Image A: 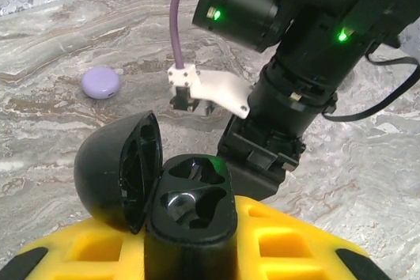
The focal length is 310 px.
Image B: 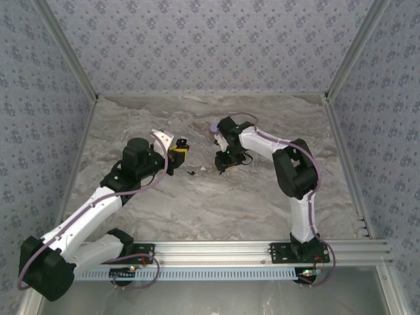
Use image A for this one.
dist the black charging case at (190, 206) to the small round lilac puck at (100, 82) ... 35 cm
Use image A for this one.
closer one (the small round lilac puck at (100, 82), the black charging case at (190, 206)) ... the black charging case
